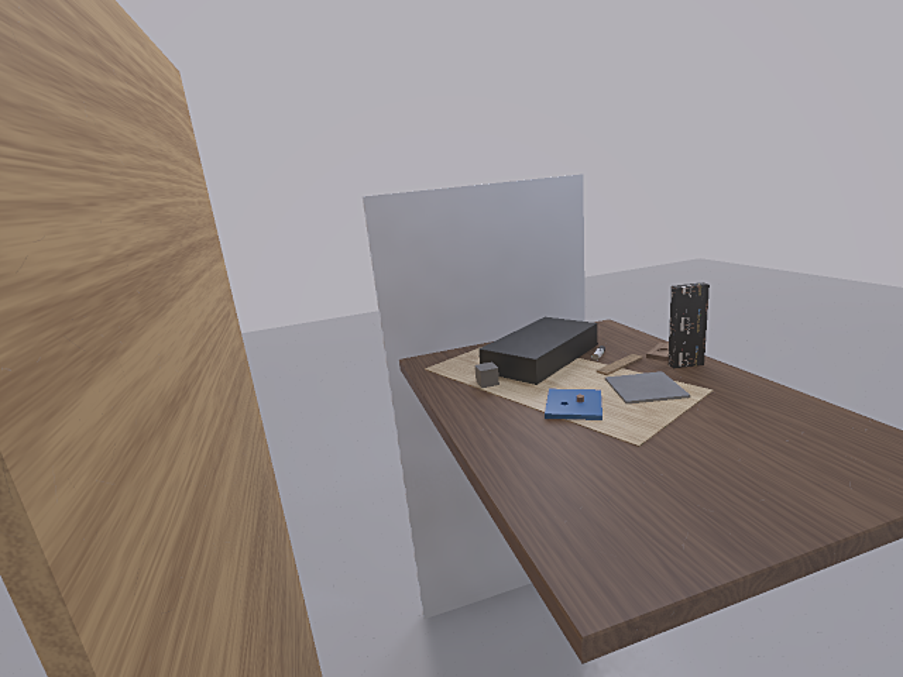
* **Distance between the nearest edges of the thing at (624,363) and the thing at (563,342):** 6.3 centimeters
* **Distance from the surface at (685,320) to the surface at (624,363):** 12.8 centimeters
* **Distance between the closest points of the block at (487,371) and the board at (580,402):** 9.6 centimeters
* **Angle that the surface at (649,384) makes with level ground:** 0°
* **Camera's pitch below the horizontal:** 17°
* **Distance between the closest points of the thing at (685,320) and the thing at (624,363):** 4.8 centimeters
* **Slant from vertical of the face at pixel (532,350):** 90°
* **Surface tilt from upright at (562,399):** 90°
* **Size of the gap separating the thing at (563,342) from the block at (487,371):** 1.2 centimeters
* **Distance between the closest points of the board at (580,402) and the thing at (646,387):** 2.5 centimeters
